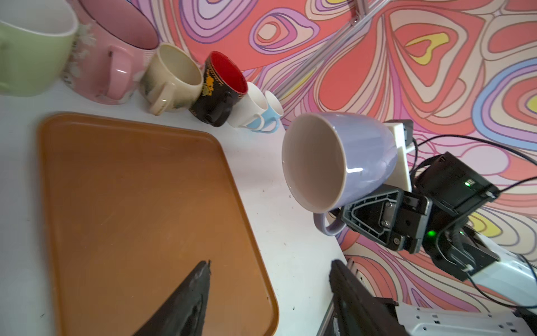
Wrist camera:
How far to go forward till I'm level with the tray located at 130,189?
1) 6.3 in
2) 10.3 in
1) 6.3 in
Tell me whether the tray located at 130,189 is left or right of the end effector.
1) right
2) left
2) left
